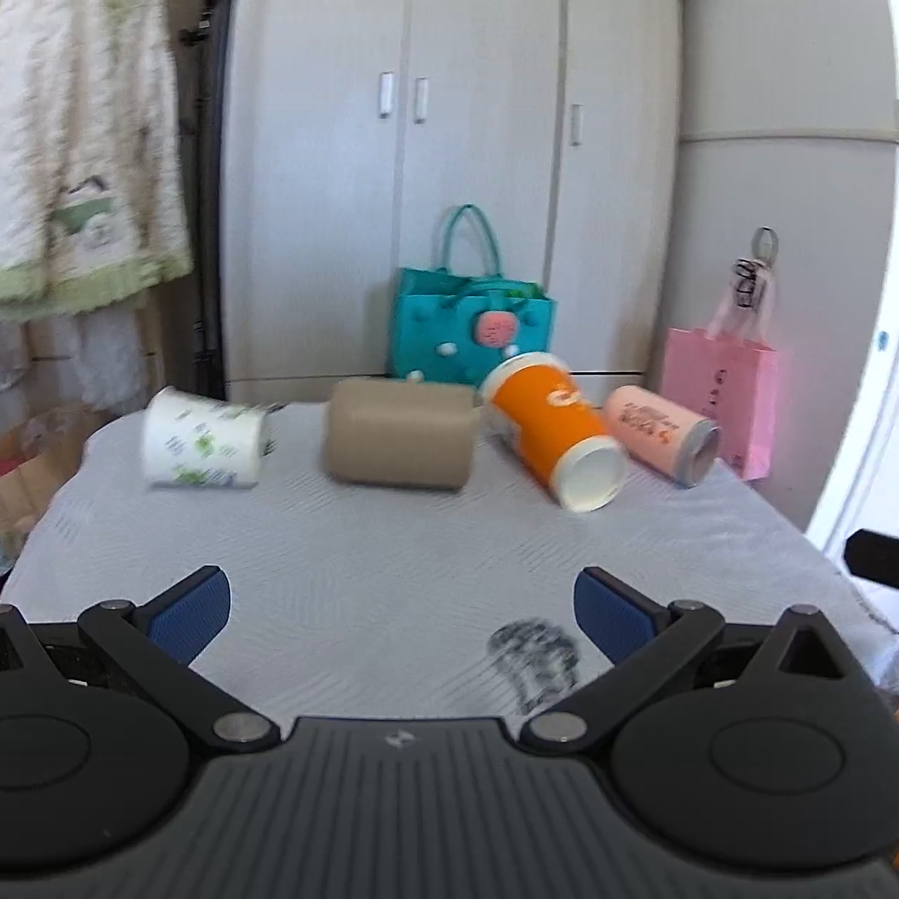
If the pink cup at (664, 431) were nudged slightly to the left from the camera's view, would the pink cup at (664, 431) and the plain brown cup at (401, 442) end up further apart or closer together?
[a] closer together [b] further apart
a
Poking the pink bag at (722, 394) so it moves away from the image's vertical centre line: right or left side?
[a] right [b] left
b
Does nudging the plain brown cup at (401, 442) toward the left edge of the picture mean closing in on the orange cup at (556, 441) sideways?
[a] yes [b] no
b
